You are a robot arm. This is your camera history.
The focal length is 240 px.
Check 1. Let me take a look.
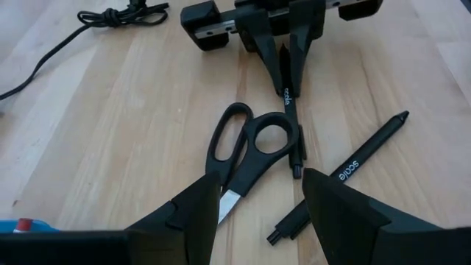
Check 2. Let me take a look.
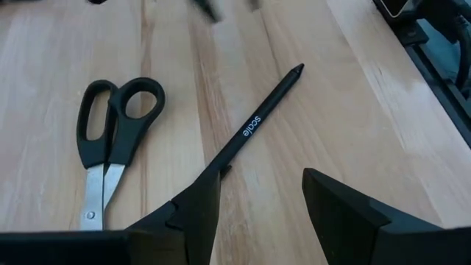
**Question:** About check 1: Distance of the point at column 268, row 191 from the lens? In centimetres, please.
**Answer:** 17.6

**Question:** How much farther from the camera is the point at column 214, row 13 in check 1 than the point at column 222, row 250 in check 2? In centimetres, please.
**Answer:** 8.2

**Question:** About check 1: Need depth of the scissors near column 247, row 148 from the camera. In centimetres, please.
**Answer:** 18.8

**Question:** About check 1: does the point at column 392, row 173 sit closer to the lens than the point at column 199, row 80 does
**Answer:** Yes.

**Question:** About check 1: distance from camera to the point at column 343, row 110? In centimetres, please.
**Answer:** 20.1

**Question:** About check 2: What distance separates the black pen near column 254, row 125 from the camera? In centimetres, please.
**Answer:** 17.7

